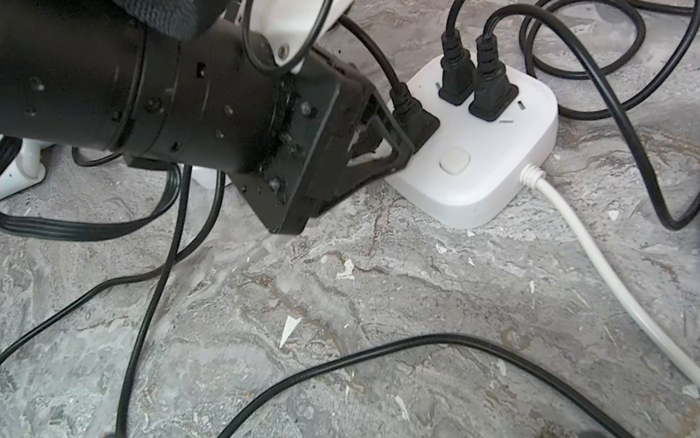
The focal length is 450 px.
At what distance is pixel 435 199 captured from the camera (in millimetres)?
266

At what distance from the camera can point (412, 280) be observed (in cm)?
27.3

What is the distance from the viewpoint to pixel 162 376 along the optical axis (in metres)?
0.30

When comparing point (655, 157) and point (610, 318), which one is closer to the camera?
point (610, 318)

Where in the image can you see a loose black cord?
[368, 355]

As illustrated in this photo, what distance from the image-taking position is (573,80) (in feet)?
0.98

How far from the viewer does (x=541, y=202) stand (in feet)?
0.88

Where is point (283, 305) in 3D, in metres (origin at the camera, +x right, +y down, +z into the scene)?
(-0.044, 0.052, 0.298)

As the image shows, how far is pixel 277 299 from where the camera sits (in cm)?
30.1

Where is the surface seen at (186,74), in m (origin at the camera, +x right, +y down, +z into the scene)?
(-0.056, -0.046, 0.155)

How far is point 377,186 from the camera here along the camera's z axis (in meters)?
0.32

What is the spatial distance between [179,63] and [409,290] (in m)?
0.17

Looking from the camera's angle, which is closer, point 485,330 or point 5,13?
point 5,13

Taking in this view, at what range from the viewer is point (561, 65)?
30.9cm

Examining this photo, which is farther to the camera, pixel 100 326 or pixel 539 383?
pixel 100 326

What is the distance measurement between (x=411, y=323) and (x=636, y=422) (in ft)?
0.37

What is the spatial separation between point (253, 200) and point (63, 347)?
25.0 centimetres

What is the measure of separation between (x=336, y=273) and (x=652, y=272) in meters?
0.18
